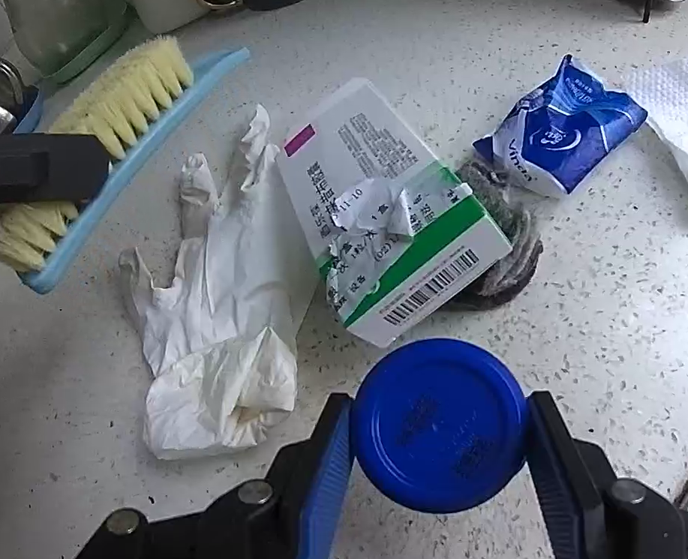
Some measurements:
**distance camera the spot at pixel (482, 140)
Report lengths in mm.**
204 millimetres.

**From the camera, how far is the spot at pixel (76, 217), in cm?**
11.2 centimetres.

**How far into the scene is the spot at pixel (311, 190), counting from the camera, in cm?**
18.8 centimetres.

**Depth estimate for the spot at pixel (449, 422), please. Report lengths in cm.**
10.9 centimetres.

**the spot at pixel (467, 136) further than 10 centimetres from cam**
Yes.

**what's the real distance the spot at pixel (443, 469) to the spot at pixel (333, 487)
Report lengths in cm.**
3.0 centimetres.

